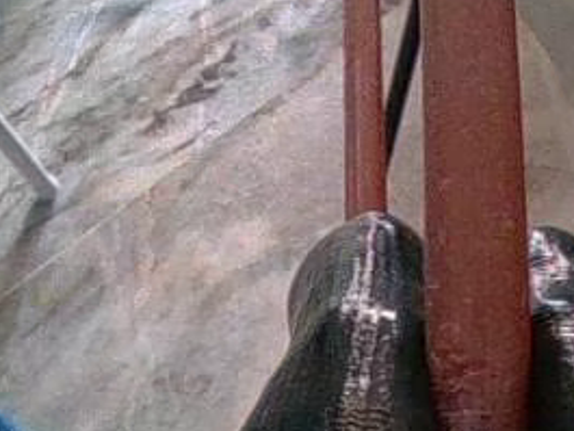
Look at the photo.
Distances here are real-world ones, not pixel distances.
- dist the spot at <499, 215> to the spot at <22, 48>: 1.02 metres.
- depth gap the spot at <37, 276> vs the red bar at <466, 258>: 0.80 metres.
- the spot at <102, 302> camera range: 0.86 metres.
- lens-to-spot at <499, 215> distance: 0.07 metres.
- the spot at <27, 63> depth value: 1.02 metres.
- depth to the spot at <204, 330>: 0.84 metres.
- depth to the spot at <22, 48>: 1.03 metres.
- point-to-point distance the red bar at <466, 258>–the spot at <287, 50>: 0.97 metres.
